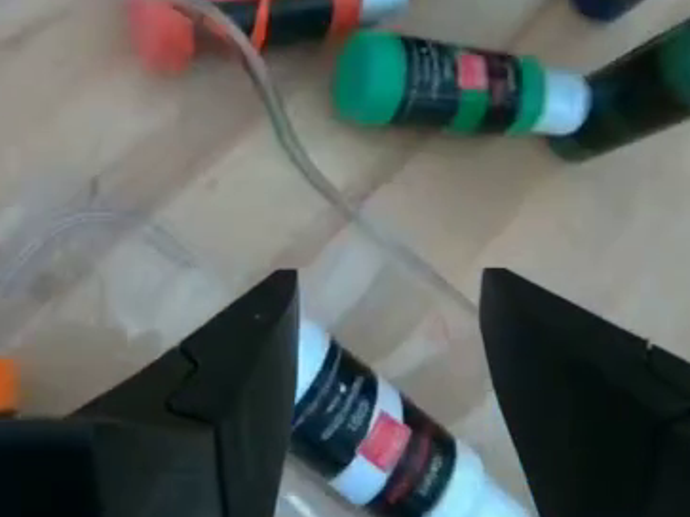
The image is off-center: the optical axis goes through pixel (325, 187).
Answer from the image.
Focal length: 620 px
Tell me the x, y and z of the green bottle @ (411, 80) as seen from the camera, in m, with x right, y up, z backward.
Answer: (0.029, 0.037, -0.217)
